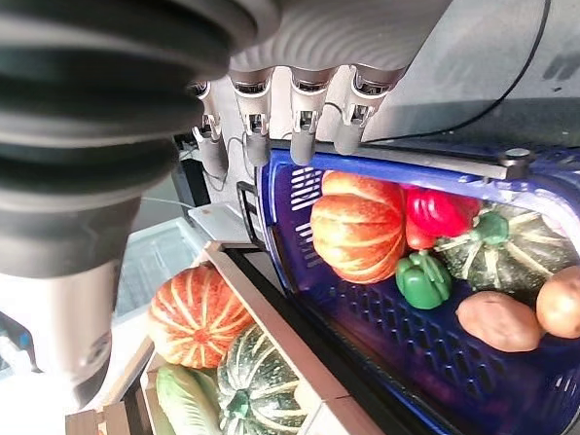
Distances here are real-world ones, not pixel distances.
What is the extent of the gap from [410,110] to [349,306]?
1.349 feet

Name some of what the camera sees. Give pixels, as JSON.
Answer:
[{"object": "orange pumpkin", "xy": [199, 318]}, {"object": "green squash", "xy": [252, 396]}]

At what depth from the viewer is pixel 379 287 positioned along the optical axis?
54.2 cm

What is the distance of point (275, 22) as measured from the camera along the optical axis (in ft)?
0.236

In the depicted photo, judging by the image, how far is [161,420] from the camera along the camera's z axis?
24.01 inches

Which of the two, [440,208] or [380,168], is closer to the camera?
[380,168]

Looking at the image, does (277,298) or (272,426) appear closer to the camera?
(272,426)

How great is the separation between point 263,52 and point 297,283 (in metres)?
0.518

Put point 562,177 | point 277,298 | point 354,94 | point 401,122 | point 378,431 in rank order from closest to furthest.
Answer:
point 354,94, point 562,177, point 378,431, point 277,298, point 401,122

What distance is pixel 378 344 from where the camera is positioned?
44.1 centimetres

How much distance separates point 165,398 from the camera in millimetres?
582

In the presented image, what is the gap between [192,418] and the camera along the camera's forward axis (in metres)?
0.535

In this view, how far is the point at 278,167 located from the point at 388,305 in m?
0.291

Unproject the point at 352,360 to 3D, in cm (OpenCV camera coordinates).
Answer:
(9.0, 20.7, 43.1)

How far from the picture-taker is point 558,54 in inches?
17.26

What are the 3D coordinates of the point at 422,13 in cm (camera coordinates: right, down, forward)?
(3.4, -5.2, 8.3)

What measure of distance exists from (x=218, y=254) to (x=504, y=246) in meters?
0.525

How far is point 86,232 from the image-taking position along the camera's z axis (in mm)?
52
